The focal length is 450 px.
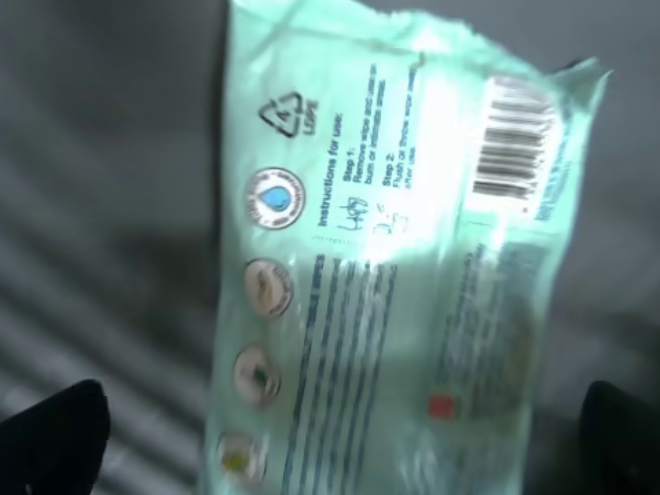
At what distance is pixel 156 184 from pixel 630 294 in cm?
13.1

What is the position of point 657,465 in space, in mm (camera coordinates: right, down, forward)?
(50, 33, 66)

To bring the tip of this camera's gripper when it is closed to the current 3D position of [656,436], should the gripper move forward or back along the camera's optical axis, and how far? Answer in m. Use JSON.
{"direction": "back", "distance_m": 0.025}

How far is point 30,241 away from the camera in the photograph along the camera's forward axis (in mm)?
112

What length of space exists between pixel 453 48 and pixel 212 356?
9.9cm

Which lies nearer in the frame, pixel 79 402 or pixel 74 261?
pixel 79 402

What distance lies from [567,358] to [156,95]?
129 mm

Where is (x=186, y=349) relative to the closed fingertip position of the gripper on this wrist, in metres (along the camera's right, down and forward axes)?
(-0.040, -0.006, 0.026)

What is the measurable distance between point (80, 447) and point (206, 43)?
3.59 inches

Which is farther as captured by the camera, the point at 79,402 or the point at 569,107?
the point at 569,107

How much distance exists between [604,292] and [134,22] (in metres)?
0.139

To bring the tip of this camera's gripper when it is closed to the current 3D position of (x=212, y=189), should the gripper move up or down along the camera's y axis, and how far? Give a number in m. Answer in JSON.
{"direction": "up", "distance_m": 0.049}

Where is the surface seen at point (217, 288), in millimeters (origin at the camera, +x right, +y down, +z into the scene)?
(-29, 11, 118)

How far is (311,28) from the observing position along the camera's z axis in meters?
0.101

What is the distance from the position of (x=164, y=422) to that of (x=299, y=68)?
100 millimetres

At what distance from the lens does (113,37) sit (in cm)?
10.4

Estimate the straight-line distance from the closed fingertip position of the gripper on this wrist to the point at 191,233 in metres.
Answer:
0.056

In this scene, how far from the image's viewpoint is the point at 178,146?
11.0 cm

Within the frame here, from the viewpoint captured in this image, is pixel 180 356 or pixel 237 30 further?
pixel 180 356

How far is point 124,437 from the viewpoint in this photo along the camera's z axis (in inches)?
4.90

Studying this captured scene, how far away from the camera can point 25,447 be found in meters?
0.071

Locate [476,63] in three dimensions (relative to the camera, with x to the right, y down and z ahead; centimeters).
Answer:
(3.4, -4.3, 10.4)

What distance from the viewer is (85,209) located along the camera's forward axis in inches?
4.38

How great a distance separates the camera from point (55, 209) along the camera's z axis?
11.1 centimetres

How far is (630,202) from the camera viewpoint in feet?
0.388
